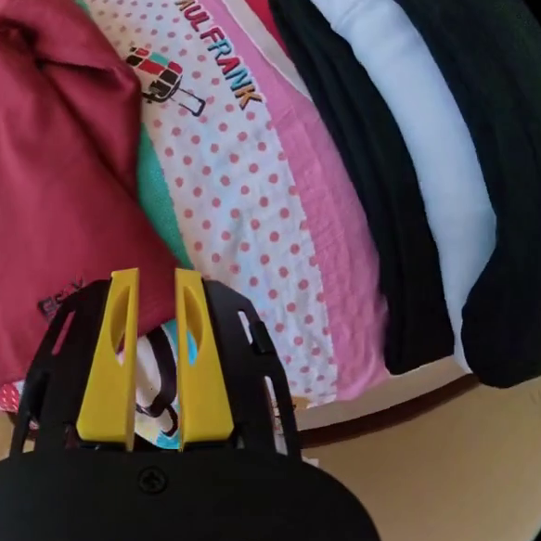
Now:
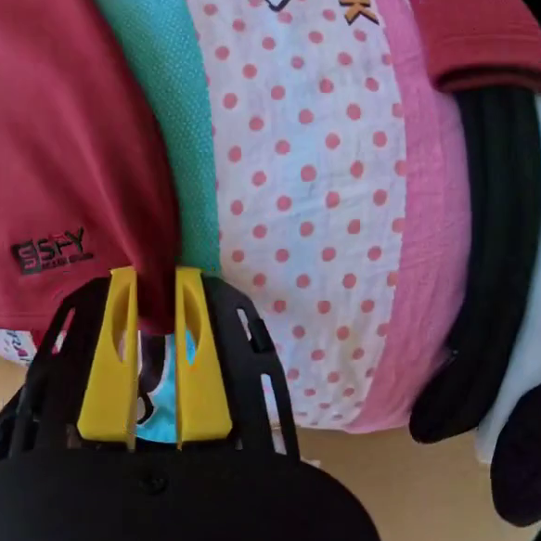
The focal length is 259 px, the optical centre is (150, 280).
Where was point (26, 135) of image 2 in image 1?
[49, 223]
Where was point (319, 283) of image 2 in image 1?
[264, 279]
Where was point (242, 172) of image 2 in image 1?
[195, 223]
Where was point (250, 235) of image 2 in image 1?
[210, 262]
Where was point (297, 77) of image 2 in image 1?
[216, 157]
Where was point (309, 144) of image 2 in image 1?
[231, 196]
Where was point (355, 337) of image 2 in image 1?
[302, 307]
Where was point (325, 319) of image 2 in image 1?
[276, 302]
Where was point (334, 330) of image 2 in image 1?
[284, 307]
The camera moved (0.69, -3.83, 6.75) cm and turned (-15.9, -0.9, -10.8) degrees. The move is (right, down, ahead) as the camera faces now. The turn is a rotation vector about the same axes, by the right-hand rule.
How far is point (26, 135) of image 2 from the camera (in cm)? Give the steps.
In image 1: (49, 223)
Lens distortion: too large to triangulate
Depth ≈ 15.3 cm
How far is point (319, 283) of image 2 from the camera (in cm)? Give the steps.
In image 1: (264, 279)
Lens distortion: too large to triangulate
Depth ≈ 12.0 cm
